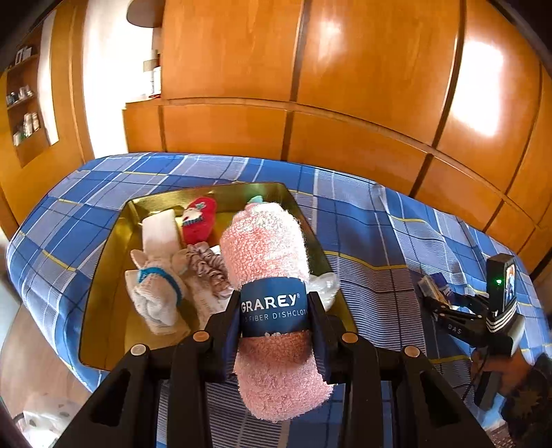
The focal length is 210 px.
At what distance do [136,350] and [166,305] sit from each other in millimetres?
114

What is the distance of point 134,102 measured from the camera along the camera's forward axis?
0.492 metres

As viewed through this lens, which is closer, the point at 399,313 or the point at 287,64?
the point at 399,313

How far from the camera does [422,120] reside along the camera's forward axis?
35.9 centimetres

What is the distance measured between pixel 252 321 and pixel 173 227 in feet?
0.771

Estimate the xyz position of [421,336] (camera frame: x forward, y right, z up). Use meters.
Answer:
(0.213, 0.198, -0.130)

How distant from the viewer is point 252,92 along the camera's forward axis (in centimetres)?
41.8

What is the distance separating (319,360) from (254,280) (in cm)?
5.2

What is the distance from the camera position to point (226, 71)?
38.3cm

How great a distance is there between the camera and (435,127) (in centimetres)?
35.7

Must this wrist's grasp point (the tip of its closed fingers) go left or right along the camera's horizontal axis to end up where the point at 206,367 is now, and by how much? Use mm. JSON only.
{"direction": "left", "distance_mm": 24}

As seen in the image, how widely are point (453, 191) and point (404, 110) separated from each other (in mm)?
290

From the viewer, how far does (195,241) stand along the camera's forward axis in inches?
10.46

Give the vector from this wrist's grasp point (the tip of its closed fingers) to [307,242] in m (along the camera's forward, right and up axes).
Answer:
(0.139, 0.042, 0.032)

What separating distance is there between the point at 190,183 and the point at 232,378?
1.243ft

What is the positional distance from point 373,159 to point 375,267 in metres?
0.317

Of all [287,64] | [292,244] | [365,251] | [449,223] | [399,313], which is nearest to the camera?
[292,244]

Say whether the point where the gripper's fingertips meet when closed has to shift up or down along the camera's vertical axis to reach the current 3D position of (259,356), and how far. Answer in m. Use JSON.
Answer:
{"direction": "down", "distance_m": 0.022}

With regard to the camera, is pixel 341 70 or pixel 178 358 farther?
pixel 341 70

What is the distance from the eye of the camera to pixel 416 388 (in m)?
0.045

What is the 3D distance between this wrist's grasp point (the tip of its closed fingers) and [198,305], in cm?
10.7

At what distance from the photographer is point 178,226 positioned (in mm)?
307

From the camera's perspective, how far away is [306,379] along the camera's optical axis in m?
0.088

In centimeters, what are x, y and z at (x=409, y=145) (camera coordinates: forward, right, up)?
(41.7, 34.0, 23.9)

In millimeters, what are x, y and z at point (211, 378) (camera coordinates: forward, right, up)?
(63, -23, -50)

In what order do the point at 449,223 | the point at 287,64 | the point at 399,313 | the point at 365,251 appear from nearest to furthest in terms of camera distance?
1. the point at 399,313
2. the point at 365,251
3. the point at 287,64
4. the point at 449,223

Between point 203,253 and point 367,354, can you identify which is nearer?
point 367,354
